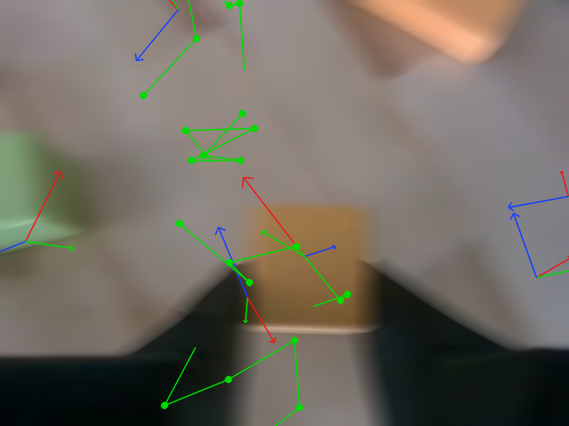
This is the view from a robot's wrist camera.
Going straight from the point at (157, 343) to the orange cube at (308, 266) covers 1.8 inches.
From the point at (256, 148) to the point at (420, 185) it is 2.6 inches.
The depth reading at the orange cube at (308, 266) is 3.8 inches.
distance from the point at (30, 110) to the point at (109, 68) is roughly 1.4 inches
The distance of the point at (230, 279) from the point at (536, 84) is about 6.1 inches.
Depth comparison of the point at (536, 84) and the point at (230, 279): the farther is the point at (536, 84).
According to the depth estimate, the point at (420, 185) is 5.9 inches from the camera.
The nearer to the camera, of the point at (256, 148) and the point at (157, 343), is the point at (157, 343).
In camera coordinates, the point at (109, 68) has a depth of 6.0 inches.
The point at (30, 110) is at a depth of 5.8 inches.
